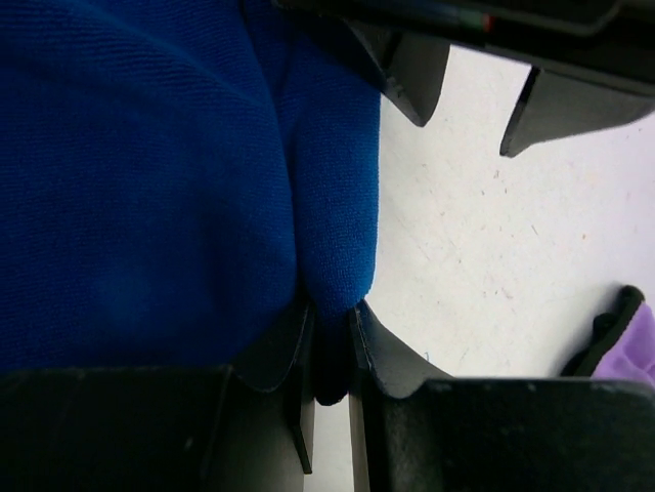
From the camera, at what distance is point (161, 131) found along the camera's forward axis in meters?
0.12

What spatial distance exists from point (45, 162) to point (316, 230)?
0.256 ft

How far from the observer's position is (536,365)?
0.30 m

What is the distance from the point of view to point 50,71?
4.17 inches

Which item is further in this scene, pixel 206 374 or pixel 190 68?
pixel 190 68

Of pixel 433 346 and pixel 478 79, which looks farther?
pixel 478 79

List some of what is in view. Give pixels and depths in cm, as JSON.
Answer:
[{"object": "blue cloth", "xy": [155, 174], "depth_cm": 12.4}]

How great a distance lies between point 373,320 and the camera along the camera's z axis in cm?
11.2

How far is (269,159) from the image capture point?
12.9cm

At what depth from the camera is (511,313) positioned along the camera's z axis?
0.28 meters

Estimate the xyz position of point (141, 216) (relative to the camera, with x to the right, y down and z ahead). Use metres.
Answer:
(-0.060, -0.011, 0.124)

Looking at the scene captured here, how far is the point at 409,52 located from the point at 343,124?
0.104 ft

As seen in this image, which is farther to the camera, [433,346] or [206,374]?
[433,346]

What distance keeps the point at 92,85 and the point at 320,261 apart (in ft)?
0.27

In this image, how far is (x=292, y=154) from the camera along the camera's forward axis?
13.2cm

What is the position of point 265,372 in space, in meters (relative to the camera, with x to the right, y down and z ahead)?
(-0.013, 0.023, 0.076)

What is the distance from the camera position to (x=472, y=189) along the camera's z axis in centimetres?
24.6

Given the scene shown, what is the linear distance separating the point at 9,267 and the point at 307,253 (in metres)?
0.08
